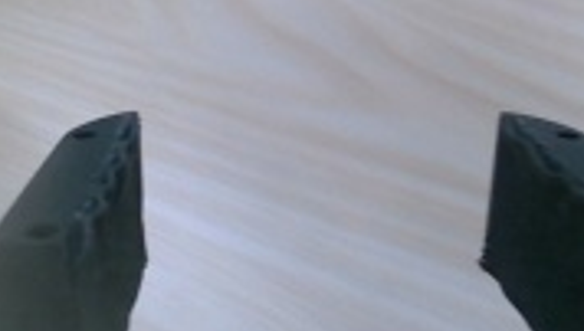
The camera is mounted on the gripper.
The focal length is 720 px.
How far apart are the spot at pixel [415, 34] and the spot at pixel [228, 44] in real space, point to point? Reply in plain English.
Roughly 0.051m.
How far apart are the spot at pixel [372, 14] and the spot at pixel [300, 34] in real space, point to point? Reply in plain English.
Roughly 0.021m.
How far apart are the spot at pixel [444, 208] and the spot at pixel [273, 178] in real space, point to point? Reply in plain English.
Roughly 0.040m.
